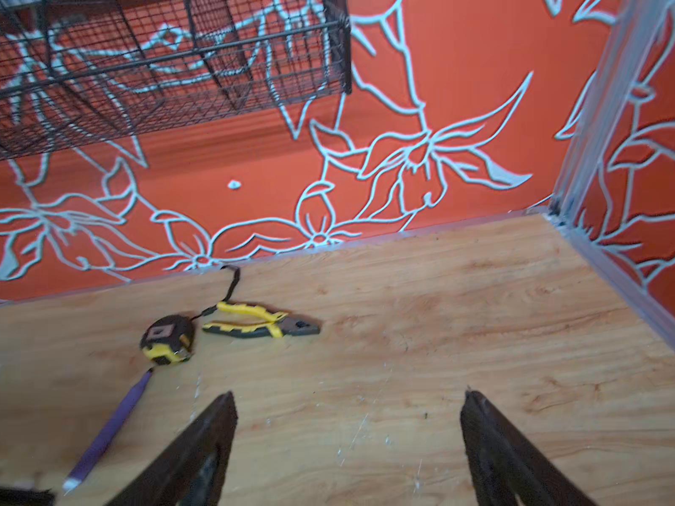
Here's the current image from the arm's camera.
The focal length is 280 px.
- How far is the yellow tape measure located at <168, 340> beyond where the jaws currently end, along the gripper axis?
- ~0.232 meters
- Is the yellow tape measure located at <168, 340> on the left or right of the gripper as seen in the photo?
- Left
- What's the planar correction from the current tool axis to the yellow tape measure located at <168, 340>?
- Left 0.244 meters, down 0.196 meters
